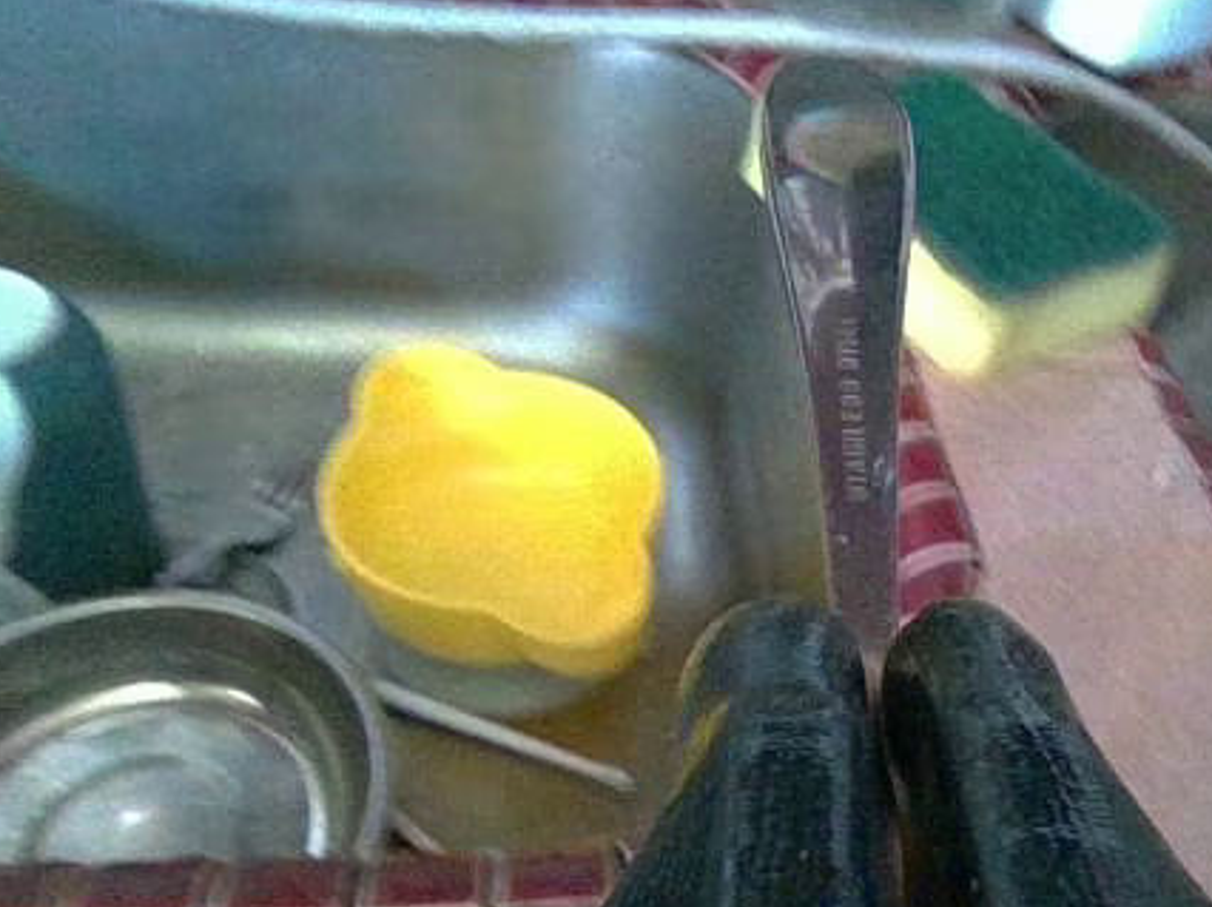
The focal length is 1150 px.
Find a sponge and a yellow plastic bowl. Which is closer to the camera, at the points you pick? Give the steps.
Sponge: pixel (1037, 263), depth ≈ 28.1 cm
Yellow plastic bowl: pixel (485, 490), depth ≈ 39.1 cm
Comparison: 28.1 < 39.1
Closer to the camera: sponge
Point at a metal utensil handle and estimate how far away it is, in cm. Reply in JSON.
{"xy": [835, 120], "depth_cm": 13.8}
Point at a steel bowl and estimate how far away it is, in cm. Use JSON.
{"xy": [157, 726], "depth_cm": 34.7}
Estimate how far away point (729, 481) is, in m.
0.403
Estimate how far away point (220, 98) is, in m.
0.387
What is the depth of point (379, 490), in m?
0.371
